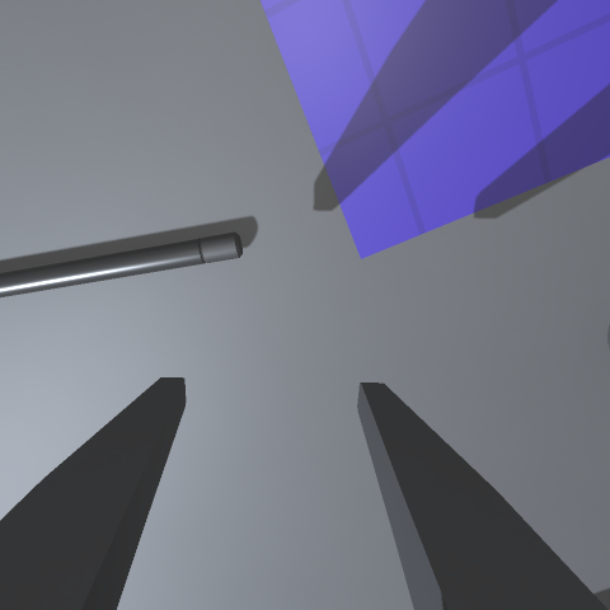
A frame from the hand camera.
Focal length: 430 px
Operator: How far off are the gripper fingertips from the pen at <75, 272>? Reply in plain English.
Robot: Distance from the claw tips to the pen at <75, 272> is estimated at 8.0cm.
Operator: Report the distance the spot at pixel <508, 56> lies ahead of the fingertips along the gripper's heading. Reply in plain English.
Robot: The fingertips would come level with the spot at pixel <508, 56> after a forward move of 4.5cm.
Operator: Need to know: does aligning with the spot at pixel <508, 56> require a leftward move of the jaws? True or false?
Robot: false
